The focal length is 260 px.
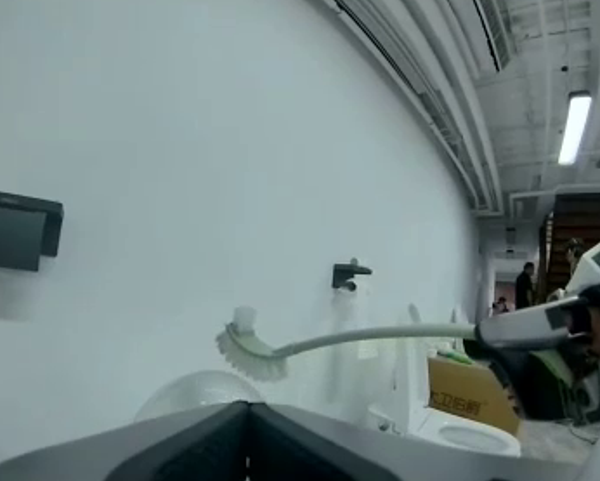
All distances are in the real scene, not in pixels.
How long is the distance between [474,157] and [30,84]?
3404 millimetres

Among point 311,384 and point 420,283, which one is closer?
point 311,384

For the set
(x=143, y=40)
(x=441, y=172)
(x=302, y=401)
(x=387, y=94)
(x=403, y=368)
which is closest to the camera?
(x=143, y=40)

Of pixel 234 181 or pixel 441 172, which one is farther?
pixel 441 172

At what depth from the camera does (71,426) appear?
35.0 cm

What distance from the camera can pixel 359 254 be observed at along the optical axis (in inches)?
49.87

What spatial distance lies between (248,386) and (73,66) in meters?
0.828

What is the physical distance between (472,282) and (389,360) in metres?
3.295

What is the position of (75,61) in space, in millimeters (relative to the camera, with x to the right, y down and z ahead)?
(-508, -467, 438)

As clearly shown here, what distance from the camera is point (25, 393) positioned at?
295 mm

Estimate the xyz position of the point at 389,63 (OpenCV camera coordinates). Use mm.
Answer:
(630, -1180, 1639)

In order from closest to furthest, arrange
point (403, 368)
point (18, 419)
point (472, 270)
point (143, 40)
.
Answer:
point (18, 419), point (143, 40), point (403, 368), point (472, 270)

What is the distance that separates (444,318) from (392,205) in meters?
1.627

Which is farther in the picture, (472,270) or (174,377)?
(472,270)

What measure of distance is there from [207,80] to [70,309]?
0.743 metres

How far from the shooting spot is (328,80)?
122.2 centimetres

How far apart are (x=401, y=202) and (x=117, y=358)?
1.735 m

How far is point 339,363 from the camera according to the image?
43.57 inches

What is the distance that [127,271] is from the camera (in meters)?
0.509

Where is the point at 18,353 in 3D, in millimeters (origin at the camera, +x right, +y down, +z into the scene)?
(-559, 215, 305)

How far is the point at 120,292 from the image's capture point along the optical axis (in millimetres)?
491

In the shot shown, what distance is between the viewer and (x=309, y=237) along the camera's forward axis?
99.7 cm

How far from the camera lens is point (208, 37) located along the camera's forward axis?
0.735 meters
